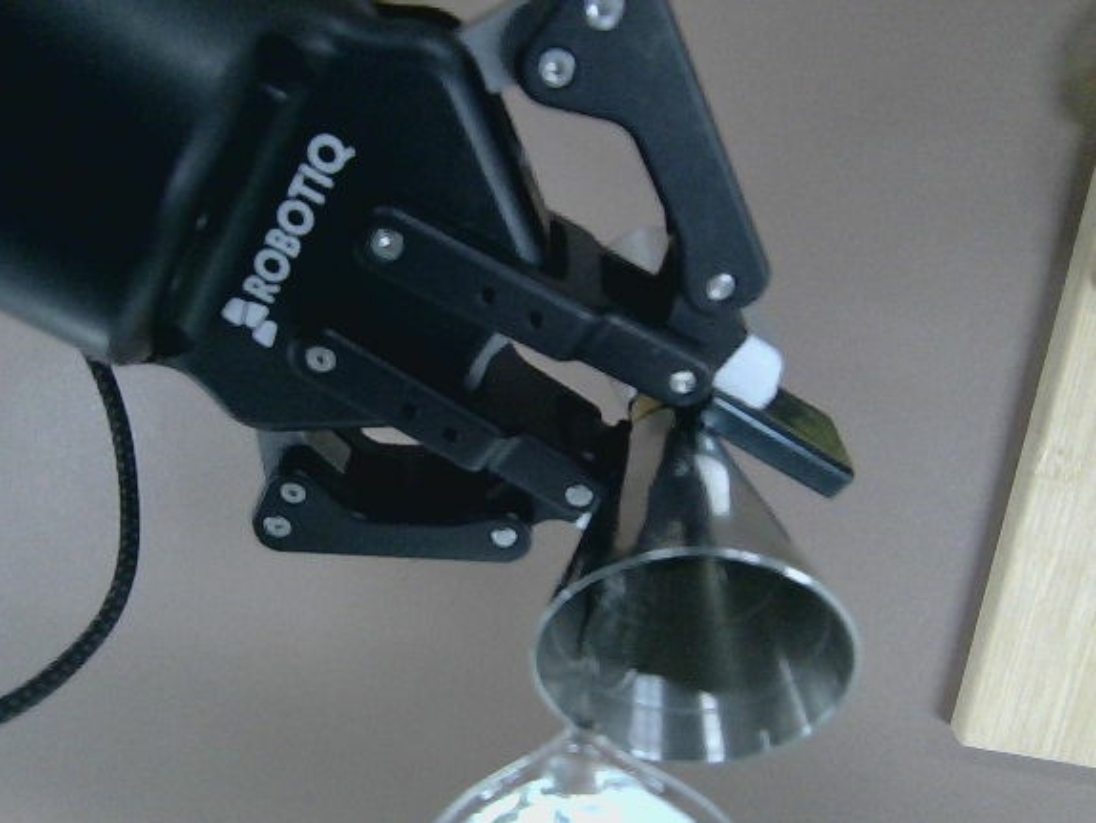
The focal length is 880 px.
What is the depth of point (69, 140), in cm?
11.9
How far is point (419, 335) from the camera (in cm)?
15.5
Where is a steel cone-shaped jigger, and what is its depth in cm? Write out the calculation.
Location: (695, 644)
Endpoints: (646, 759), (765, 505)
Size in pixels = √((765 - 646)² + (759 - 505)²) = 280 px
Real size ≈ 4.6 cm
Distance = focal length · real size / size in pixels = 880 · 4.6 / 280 = 14.5 cm
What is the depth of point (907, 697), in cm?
44.1
